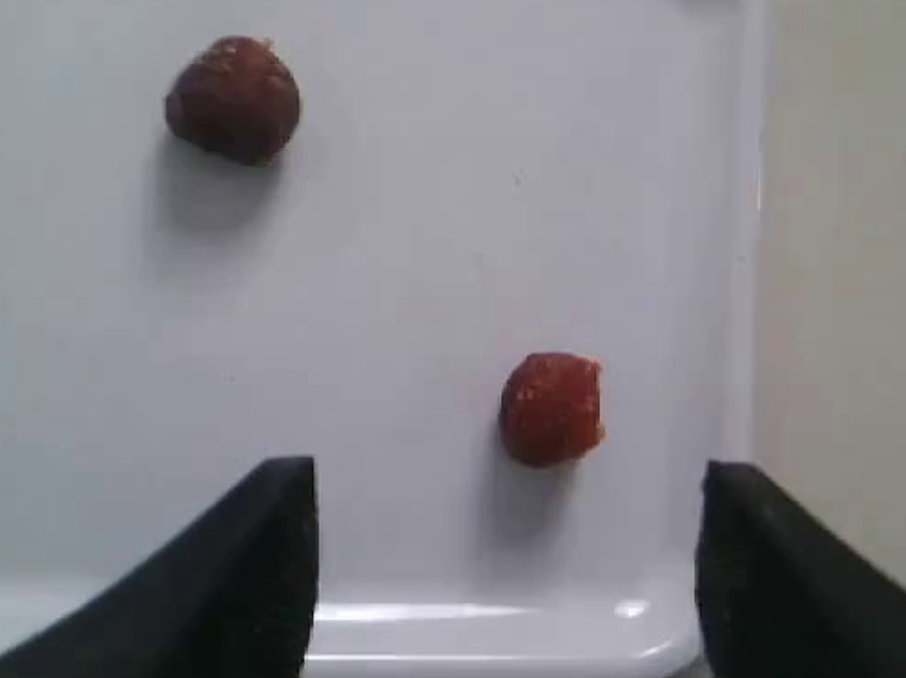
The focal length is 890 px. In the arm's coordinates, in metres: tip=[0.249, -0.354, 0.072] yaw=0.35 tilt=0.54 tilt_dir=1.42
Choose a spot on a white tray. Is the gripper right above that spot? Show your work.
White tray: pixel (518, 175)
Where the gripper would land: (411, 465)
Gap right in the picture: about 0.026 m
Gap up in the picture: about 0.068 m
Picture right, in the arm's axes = (cos(yaw), sin(yaw)) = (cos(0.35), sin(0.35)) = (0.939, 0.343)
Picture up, in the arm's axes = (-sin(yaw), cos(yaw)) = (-0.343, 0.939)
Move = gap right * picture right + gap up * picture up = 0.026 * (0.939, 0.343) + 0.068 * (-0.343, 0.939) = (0.001, 0.073) m
Goal = tip + move = (0.249, -0.354) + (0.001, 0.073) = (0.250, -0.281) m
Distance to move = sqrt(0.001^2 + 0.073^2) = 0.073 m
Lined up (within 0.02 m)? 0.073 >= 0.02, so no
